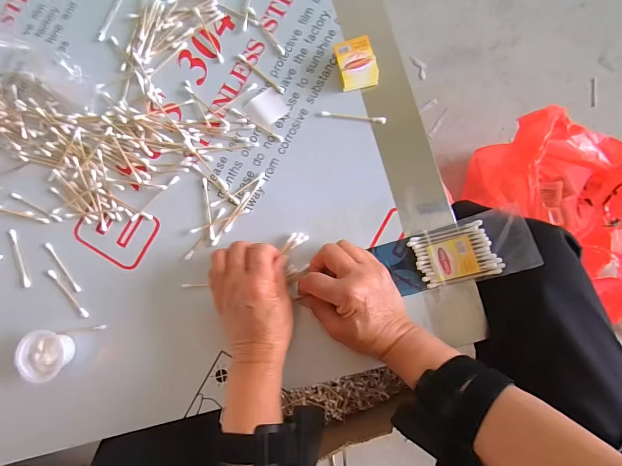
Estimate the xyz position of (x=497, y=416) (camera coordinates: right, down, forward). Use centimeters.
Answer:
(13.4, 13.2, 24.6)

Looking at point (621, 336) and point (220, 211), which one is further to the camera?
point (621, 336)

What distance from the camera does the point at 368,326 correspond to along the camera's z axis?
1.041 ft

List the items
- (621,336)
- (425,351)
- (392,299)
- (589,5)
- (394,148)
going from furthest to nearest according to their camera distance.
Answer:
(589,5) → (621,336) → (394,148) → (392,299) → (425,351)

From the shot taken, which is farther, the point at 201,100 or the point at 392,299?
the point at 201,100

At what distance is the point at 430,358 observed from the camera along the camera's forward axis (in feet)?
0.977

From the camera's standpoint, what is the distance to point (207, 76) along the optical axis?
415 millimetres

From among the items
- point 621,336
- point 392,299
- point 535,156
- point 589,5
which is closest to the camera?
point 392,299

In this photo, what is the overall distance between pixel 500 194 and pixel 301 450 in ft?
1.894

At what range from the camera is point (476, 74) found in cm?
85.2

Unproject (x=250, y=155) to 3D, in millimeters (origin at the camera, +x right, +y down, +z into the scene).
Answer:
(-71, -91, 403)

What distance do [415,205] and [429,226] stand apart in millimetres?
28

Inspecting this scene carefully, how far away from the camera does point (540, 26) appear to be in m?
0.868

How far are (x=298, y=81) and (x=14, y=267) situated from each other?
0.403m

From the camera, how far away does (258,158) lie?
1.317 ft

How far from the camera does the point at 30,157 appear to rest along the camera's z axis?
418 millimetres

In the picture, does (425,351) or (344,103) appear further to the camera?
(344,103)

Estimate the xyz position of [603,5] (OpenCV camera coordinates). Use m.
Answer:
(0.698, -0.544, 0.819)

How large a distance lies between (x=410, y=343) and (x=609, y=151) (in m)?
0.634

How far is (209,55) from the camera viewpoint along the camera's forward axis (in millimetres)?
418

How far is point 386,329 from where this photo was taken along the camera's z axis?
0.322 metres

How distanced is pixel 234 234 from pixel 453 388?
0.265 m

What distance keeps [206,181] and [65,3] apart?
0.303m
